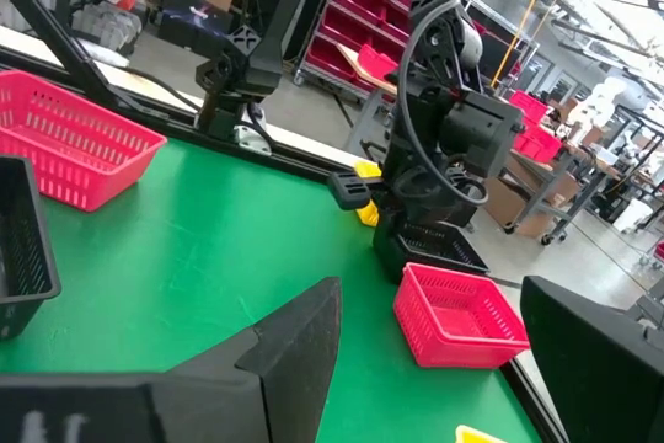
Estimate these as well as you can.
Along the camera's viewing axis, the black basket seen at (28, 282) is 25.7cm out.
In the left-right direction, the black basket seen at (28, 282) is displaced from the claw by 24.9cm left.
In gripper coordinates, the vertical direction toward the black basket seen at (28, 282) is down.
